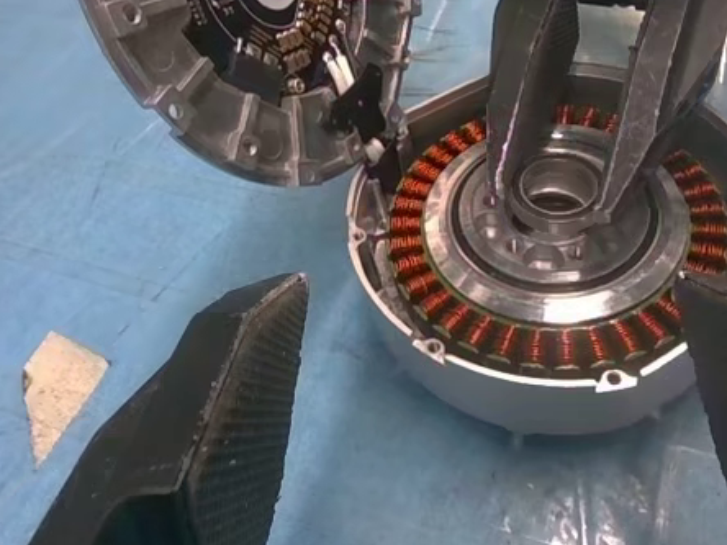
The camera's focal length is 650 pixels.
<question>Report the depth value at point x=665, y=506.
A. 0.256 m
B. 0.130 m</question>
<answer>B</answer>
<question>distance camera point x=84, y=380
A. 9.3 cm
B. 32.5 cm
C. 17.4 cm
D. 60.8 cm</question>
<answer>C</answer>
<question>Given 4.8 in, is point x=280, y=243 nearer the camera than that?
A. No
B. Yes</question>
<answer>A</answer>
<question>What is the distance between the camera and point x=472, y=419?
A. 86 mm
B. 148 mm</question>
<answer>B</answer>
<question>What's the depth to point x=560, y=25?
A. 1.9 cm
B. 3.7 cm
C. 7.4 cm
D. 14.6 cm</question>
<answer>D</answer>
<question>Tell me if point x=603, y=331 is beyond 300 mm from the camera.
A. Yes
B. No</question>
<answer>B</answer>
